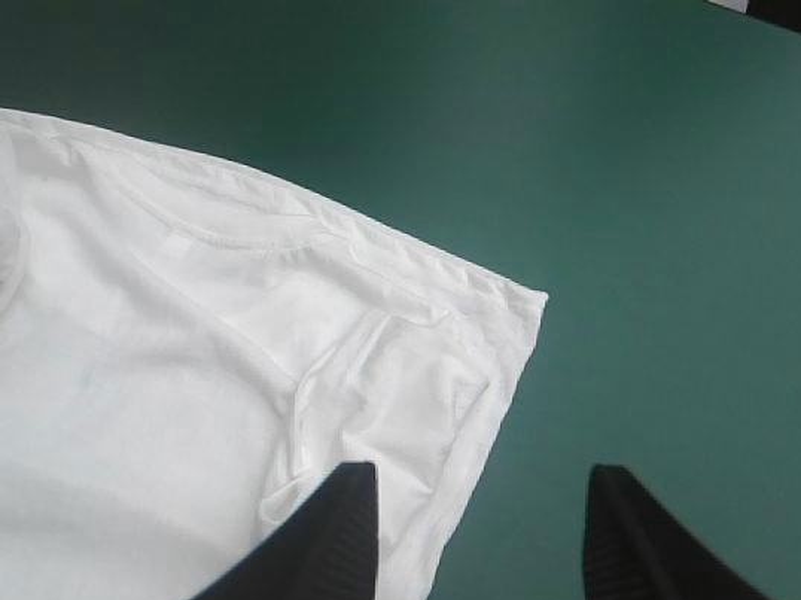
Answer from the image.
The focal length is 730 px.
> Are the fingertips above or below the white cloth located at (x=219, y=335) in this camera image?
The fingertips appear below the white cloth located at (x=219, y=335) in the camera image.
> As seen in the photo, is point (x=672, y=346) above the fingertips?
Yes.
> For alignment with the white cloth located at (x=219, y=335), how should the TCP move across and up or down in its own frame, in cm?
Move 15.7 centimetres left and 9.1 centimetres down.
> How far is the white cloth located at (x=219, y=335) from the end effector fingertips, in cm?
That's about 35.9 centimetres.
